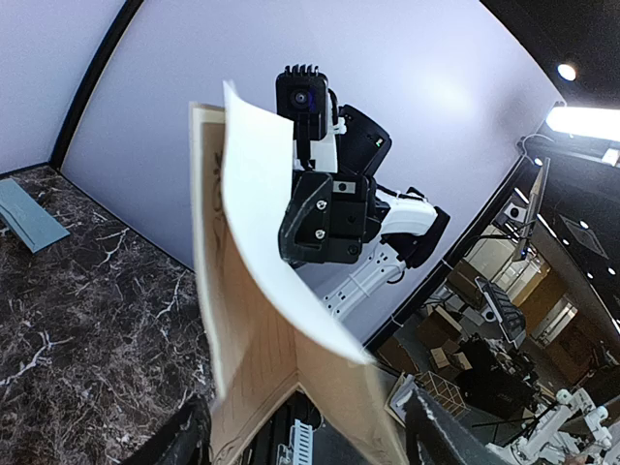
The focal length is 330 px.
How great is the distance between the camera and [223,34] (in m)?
0.64

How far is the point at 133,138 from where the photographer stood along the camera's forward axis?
0.72m

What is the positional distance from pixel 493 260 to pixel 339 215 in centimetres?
455.9

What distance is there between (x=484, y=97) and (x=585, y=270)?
18.130 ft

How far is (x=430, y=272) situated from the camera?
2.671ft

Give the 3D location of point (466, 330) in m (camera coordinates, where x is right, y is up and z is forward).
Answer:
(2.010, -1.183, 3.616)

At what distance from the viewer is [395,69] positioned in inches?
25.76

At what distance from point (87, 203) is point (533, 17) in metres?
2.88

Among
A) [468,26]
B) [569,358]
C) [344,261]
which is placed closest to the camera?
[344,261]

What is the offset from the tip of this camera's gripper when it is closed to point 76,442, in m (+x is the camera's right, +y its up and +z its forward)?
(-0.276, -0.198, 0.189)

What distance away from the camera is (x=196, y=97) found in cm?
69.1

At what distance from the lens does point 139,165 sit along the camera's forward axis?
0.74 metres

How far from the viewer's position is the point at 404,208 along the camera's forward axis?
0.46 m

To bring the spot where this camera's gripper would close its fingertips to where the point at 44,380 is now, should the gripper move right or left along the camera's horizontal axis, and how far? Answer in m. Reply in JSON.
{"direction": "left", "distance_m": 0.340}

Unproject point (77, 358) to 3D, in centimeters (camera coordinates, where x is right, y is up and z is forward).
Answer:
(-32.2, -17.8, 37.7)

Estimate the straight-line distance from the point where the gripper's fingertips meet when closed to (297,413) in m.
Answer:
0.56

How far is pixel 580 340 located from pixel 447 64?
5.00m

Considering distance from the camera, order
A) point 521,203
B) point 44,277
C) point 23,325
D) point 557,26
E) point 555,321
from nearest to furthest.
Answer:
1. point 23,325
2. point 44,277
3. point 521,203
4. point 557,26
5. point 555,321

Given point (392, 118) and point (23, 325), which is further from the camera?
point (392, 118)

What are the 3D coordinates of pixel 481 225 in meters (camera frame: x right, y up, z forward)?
(0.453, 0.022, 0.755)

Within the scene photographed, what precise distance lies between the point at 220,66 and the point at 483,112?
620 millimetres

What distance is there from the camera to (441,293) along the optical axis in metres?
0.81

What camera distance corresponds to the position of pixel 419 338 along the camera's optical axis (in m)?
3.56

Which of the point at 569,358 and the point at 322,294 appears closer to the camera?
the point at 322,294

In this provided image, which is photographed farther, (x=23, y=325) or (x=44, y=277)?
(x=44, y=277)

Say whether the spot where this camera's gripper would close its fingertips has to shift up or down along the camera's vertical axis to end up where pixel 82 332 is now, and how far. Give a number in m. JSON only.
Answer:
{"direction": "down", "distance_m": 0.098}

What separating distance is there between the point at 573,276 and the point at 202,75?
5866mm
